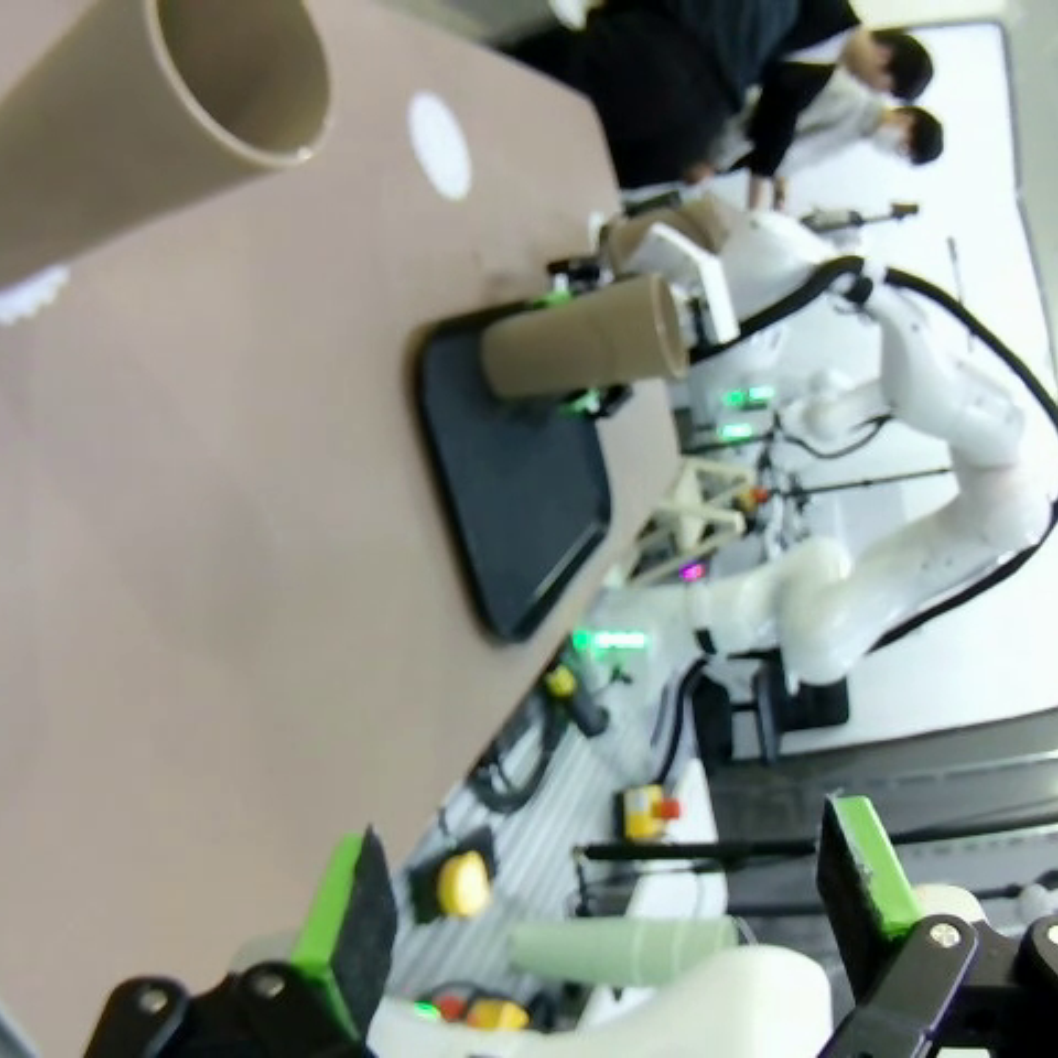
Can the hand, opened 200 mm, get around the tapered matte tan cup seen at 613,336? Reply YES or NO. YES
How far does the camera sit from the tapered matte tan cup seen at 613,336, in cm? Roughly 61.2 cm.
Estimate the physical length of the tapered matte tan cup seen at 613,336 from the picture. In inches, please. close to 6.6 in
